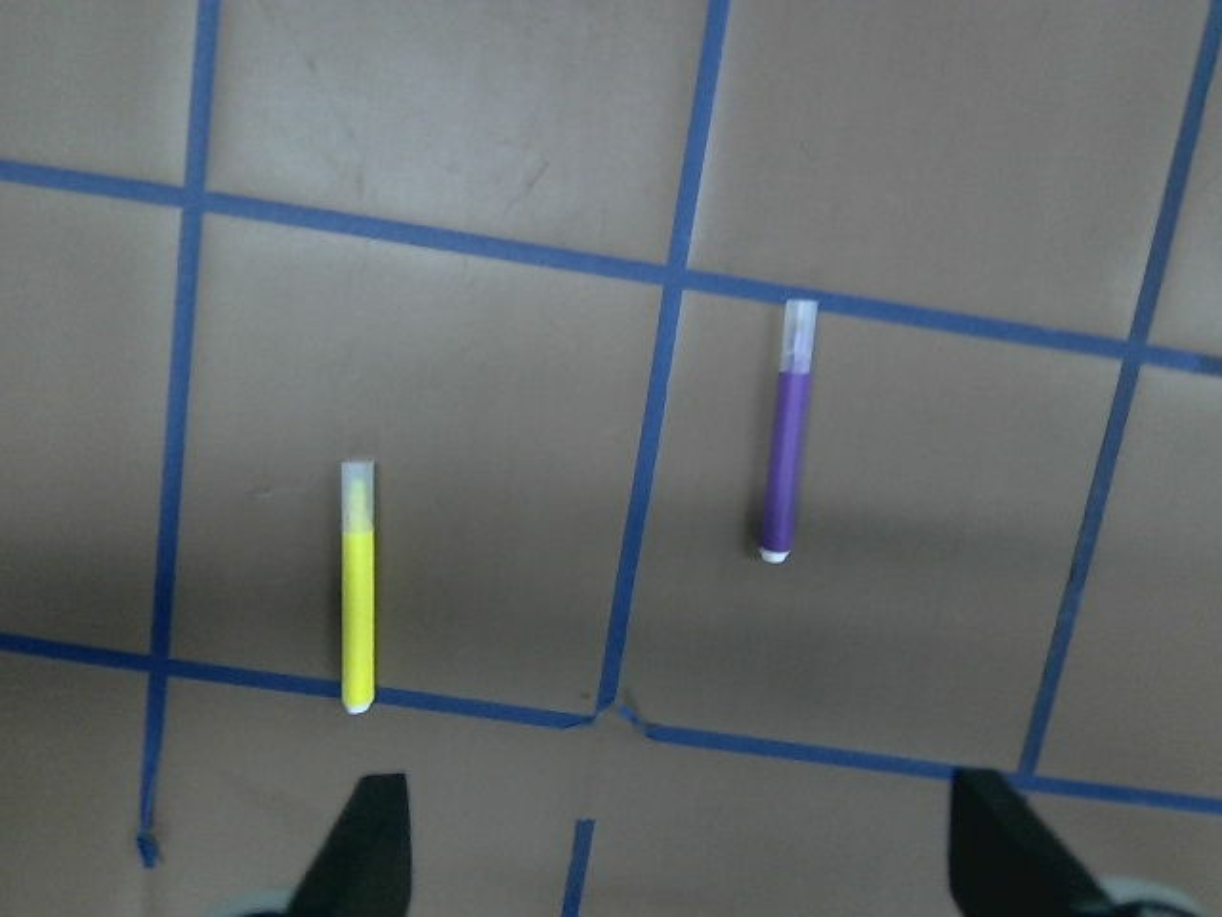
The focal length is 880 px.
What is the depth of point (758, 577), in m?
0.467
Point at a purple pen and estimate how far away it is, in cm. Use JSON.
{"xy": [799, 310], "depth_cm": 43.6}
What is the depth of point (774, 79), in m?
0.424
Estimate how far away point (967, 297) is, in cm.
44.4
